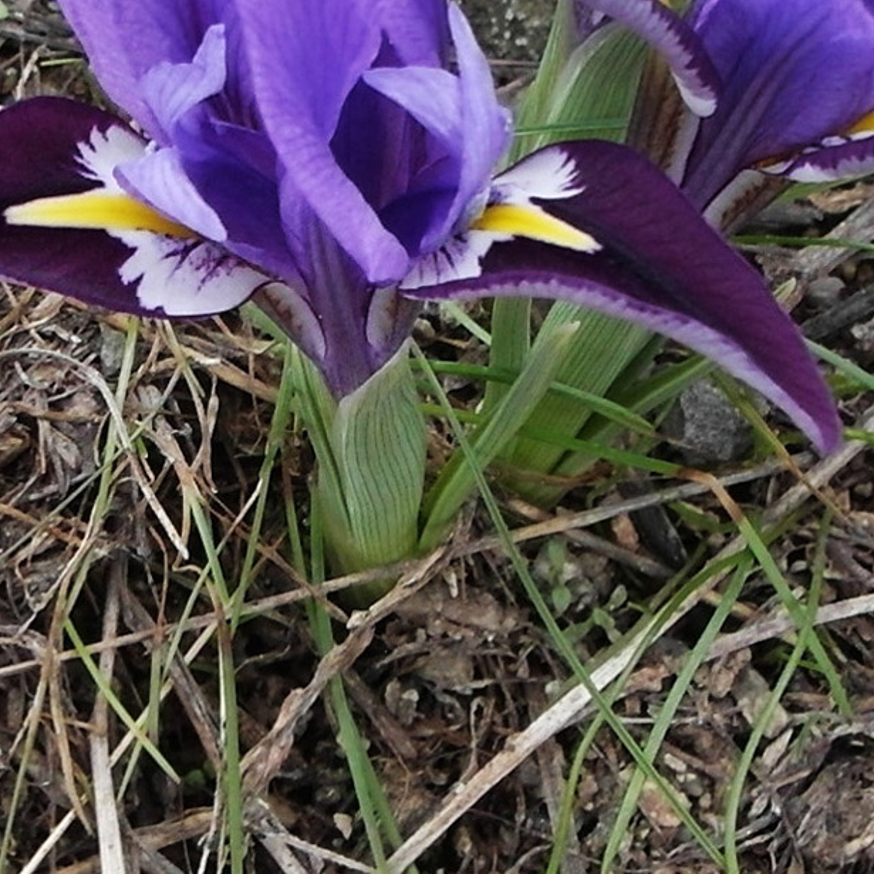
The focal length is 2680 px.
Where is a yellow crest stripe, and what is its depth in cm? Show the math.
Pixel: (94, 213)
Edges: (7, 209), (195, 235)
Size in the image = sqrt((195 - 7)^2 + (235 - 209)^2) = 190 px
Real size: about 1.3 cm
Depth = focal length * real size / size in the image = 2680 * 1.3 / 190 = 18.3 cm
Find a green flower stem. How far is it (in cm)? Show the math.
Pixel: (364, 462)
Edges: (357, 388), (375, 566)
Size in the image = sqrt((375 - 357)^2 + (566 - 388)^2) = 179 px
Real size: about 1.3 cm
Depth = focal length * real size / size in the image = 2680 * 1.3 / 179 = 19.5 cm
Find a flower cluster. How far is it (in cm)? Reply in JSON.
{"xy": [395, 87], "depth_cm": 16.6}
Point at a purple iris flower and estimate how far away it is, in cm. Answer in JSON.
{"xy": [289, 81], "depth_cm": 16.2}
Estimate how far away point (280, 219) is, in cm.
17.7
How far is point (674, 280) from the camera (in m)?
0.17
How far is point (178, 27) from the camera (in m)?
0.18
